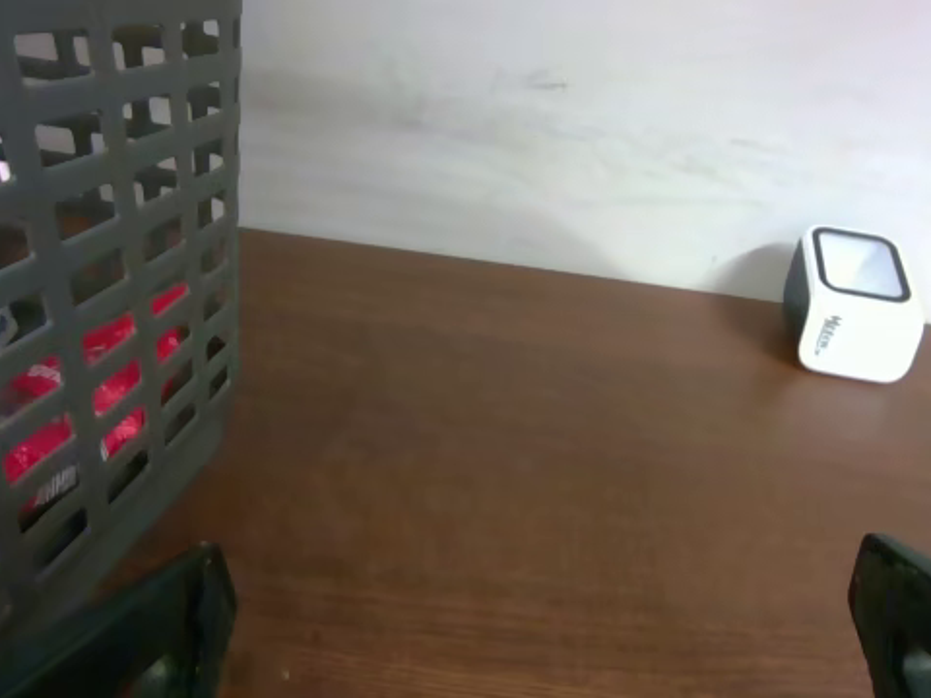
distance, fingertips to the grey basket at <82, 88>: 8 inches.
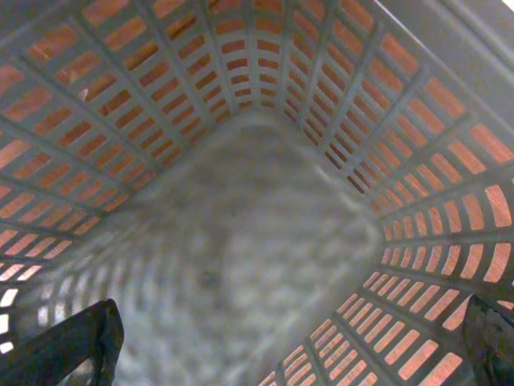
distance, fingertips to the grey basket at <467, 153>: 6 inches.
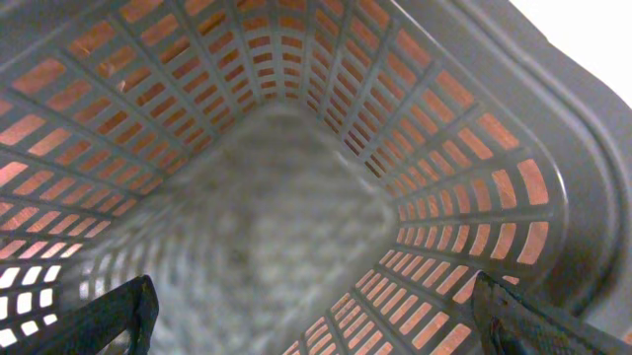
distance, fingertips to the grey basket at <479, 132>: 6 inches.
